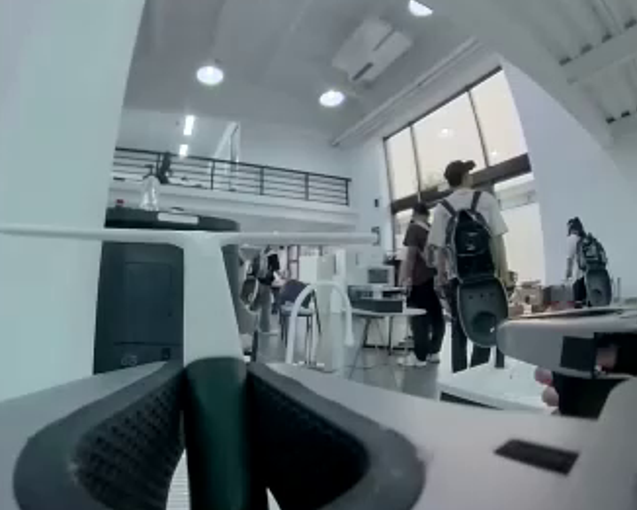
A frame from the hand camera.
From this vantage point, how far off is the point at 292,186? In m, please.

6.75

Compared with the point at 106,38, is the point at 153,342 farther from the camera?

Yep.

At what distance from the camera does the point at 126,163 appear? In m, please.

4.92

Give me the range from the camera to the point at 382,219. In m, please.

7.00

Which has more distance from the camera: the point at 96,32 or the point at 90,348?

point at 90,348

